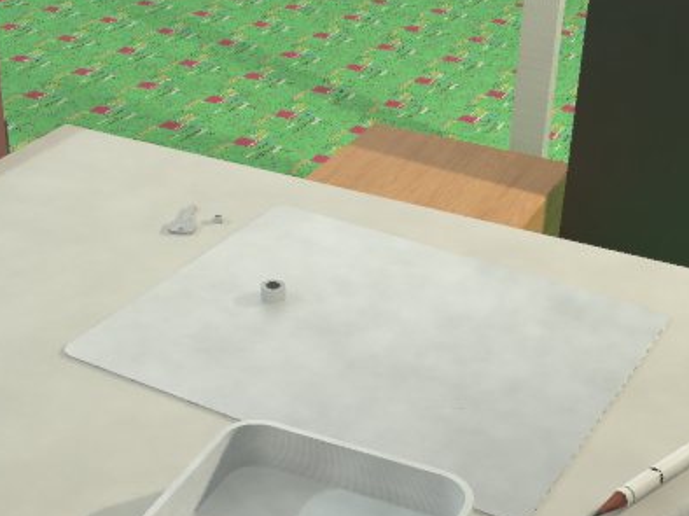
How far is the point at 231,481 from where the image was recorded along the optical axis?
81.7cm

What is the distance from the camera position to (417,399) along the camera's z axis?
90.9 cm

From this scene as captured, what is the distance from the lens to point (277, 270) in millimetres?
1073

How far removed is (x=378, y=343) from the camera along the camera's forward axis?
3.198 ft

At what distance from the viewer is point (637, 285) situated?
107.5cm

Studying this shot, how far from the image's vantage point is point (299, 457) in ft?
2.681

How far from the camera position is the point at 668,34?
2.291m

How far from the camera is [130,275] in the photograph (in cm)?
106.1
